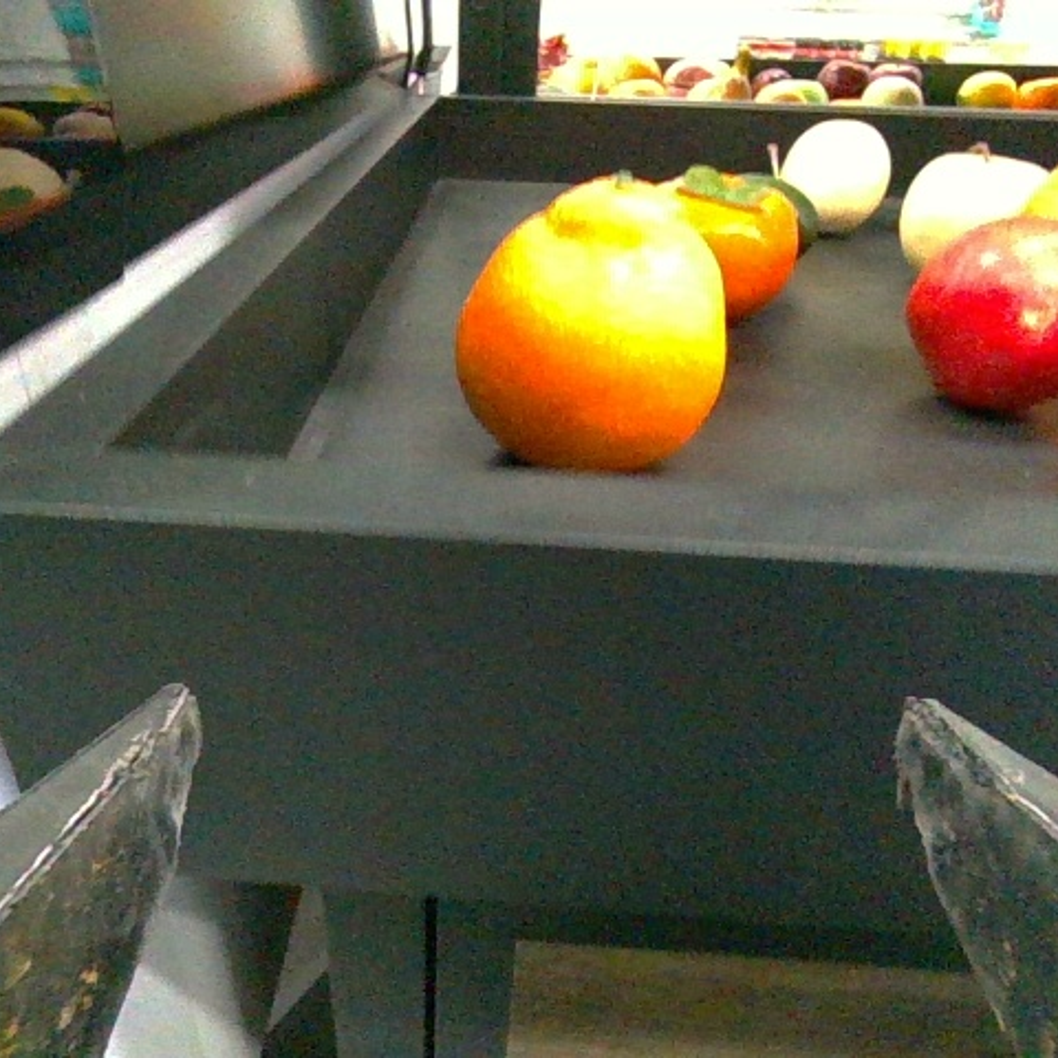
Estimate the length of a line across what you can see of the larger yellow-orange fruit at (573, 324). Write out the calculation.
Real size ≈ 8.1 cm
Opposite edges: (459, 324), (724, 324)
Size in pixels = 724 - 459 = 265 px
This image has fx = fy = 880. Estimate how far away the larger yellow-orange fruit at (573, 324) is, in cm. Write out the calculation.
Distance from the camera = focal length × real size / size in pixels = 880 × 8.1 / 265 = 26.9 cm
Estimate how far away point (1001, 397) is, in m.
0.331
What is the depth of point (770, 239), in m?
0.402
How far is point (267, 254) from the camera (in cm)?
30.9
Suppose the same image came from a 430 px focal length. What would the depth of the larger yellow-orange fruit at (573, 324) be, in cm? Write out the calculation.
Distance from the camera = focal length × real size / size in pixels = 430 × 8.1 / 265 = 13.1 cm
